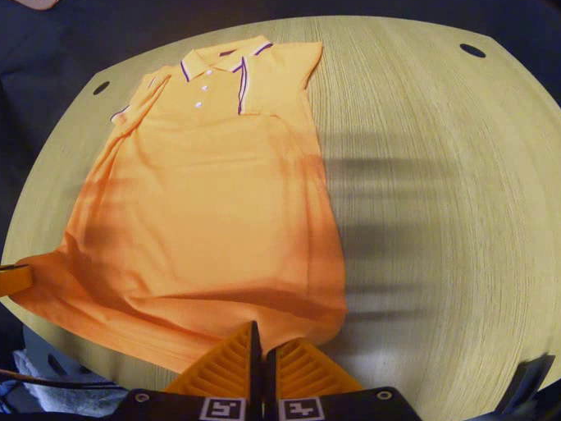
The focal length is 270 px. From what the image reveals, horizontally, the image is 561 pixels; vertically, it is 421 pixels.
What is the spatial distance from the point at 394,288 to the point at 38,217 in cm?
54.4

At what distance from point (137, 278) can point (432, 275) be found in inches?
10.97

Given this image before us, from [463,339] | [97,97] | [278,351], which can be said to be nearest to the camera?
[278,351]

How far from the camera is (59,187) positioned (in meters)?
0.339

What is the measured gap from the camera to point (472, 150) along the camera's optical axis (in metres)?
0.226

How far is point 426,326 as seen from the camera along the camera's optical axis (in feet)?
0.566

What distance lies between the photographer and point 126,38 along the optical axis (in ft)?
1.484

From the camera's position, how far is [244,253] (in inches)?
8.94

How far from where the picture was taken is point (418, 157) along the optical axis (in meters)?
0.236

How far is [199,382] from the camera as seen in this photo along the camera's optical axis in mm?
81

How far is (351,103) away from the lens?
0.924ft

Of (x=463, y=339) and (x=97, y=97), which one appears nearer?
(x=463, y=339)

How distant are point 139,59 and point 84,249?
56.4 centimetres

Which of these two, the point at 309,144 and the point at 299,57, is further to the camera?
the point at 299,57

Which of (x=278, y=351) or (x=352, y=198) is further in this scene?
(x=352, y=198)

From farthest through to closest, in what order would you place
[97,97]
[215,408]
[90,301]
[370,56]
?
[97,97] > [370,56] > [90,301] > [215,408]

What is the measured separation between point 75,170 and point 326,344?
46.4 centimetres

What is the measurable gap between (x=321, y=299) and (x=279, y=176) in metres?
0.132

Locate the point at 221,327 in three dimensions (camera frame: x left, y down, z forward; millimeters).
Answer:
(44, 101, 180)

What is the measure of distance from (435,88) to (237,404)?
0.400 m

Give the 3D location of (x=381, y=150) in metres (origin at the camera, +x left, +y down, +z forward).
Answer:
(-0.103, -0.069, 0.248)

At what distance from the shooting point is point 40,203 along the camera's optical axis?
339 mm

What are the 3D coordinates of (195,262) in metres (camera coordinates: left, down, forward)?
(0.078, 0.054, 0.232)
